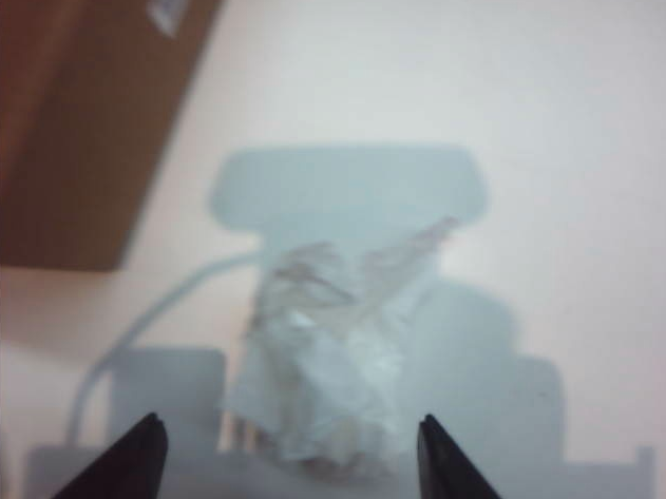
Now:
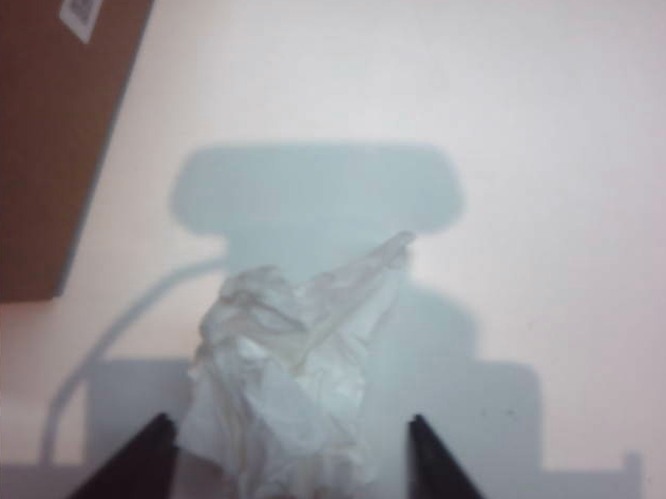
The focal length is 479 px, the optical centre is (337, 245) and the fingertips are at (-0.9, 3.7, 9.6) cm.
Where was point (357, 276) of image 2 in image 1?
[405, 256]
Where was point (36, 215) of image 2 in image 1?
[97, 199]
